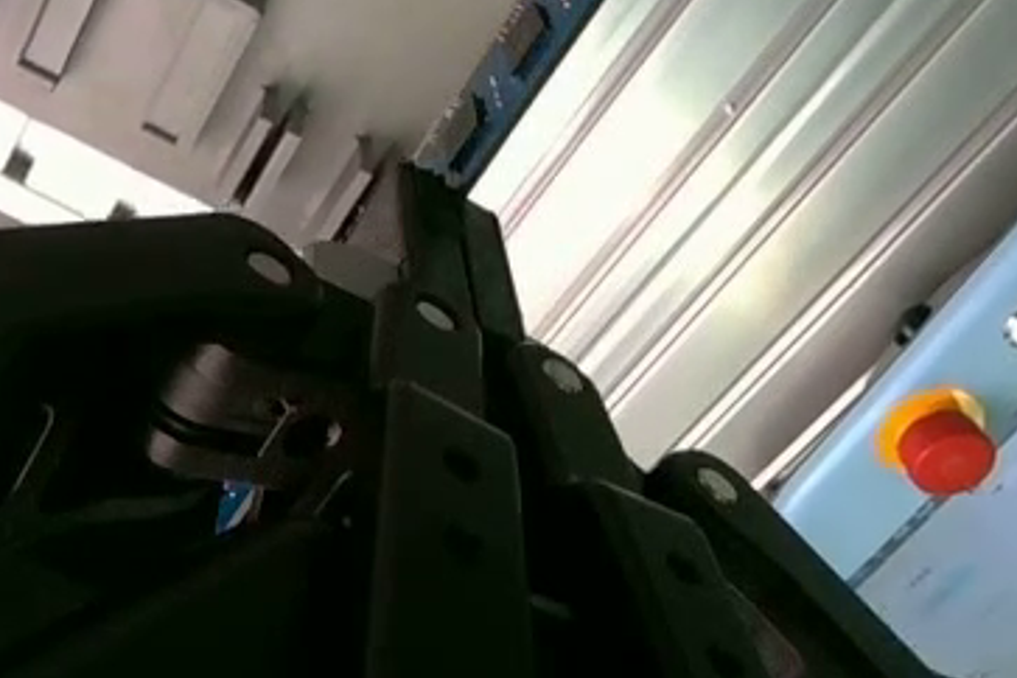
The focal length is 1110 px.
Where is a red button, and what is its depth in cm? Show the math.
Location: (948, 452)
Endpoints: (929, 415), (966, 490)
Size in pixels = √((966 - 929)² + (490 - 415)²) = 84 px
True size ≈ 2.9 cm
Depth = focal length · true size / size in pixels = 1110 · 2.9 / 84 = 38.3 cm
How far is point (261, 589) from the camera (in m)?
0.083
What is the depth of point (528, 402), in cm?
12.5
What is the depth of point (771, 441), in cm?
44.4
